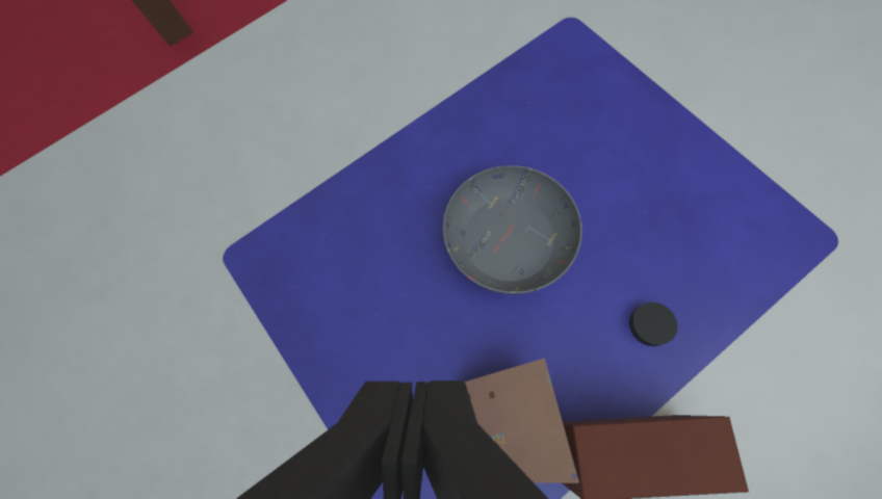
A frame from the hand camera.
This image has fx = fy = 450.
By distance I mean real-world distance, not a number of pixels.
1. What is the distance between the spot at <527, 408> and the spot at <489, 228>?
~19.2 cm
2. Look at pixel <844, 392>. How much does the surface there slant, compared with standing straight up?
~90 degrees
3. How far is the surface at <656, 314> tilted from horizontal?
~0 degrees
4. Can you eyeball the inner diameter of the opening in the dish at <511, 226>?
~12.9 cm
